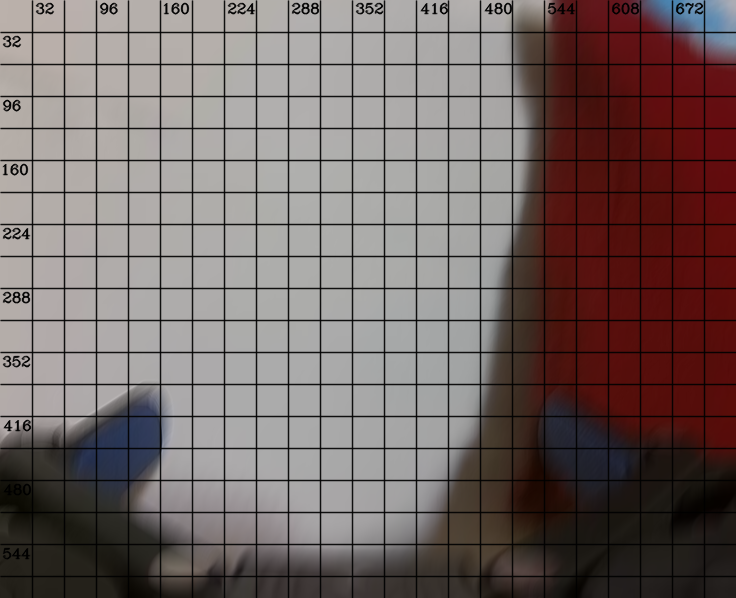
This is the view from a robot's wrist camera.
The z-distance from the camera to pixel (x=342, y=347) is 197 millimeters.
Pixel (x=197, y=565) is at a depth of 64 millimeters.
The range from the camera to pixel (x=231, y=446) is 175 millimeters.
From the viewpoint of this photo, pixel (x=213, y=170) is 207 millimeters away.
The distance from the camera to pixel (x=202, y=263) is 193 millimeters.
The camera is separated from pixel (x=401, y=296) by 210 millimeters.
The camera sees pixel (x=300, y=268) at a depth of 203 millimeters.
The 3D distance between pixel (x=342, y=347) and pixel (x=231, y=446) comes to 50 millimeters.
